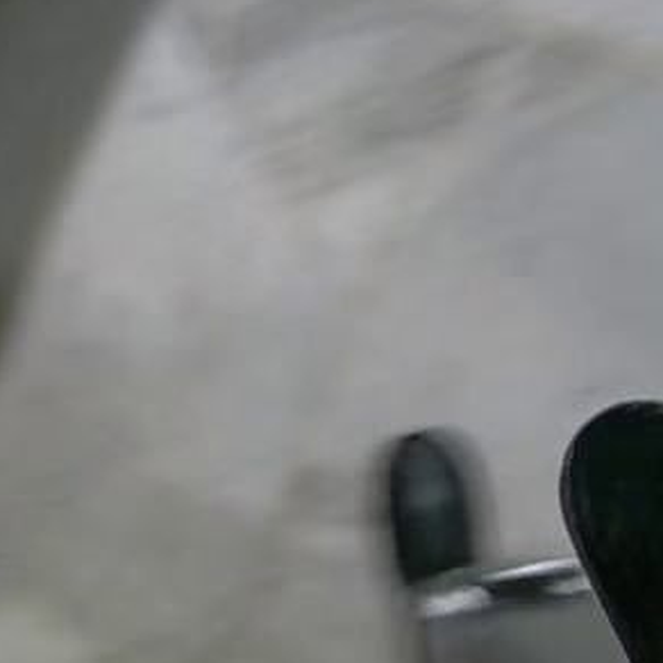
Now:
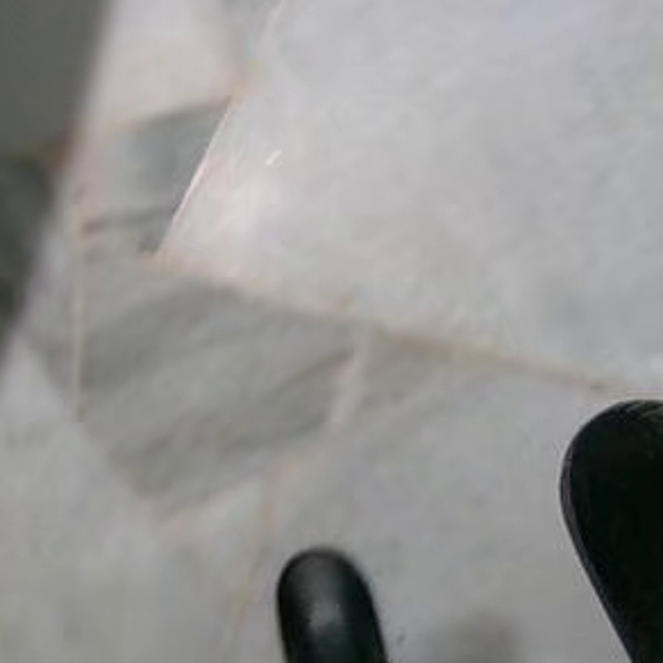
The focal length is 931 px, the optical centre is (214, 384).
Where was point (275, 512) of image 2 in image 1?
[412, 202]
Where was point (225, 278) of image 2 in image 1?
out of view
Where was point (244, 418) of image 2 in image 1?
[389, 105]
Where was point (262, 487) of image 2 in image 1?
[400, 176]
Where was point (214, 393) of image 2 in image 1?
[361, 77]
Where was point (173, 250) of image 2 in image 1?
out of view
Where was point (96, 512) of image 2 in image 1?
[226, 190]
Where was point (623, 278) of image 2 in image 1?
out of view
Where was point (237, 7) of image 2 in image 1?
out of view
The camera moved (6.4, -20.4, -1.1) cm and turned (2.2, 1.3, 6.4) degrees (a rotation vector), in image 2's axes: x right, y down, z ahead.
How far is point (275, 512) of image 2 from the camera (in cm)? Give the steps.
Same point in image 1: (412, 202)
Lens distortion: small
Without the rotation = (412, 202) rotated by (-2.2, -1.3, -6.4) degrees = (369, 220)
Parallax in y = 220 - 512 = -292 px
Pixels from centre = 220 - 384 = -164 px
Depth = (focal length * move down - pixels from centre * move ahead) / parallax = (931 * (-20.4) - (-164) * (-1.1)) / (-292) = (-18992.4 - 180.4) / (-292) = -19172.8 / (-292) = 65.7 cm
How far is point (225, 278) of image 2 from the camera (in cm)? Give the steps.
Same point in image 1: out of view, so can't triangulate
Depth by eye ~ 66.5 cm
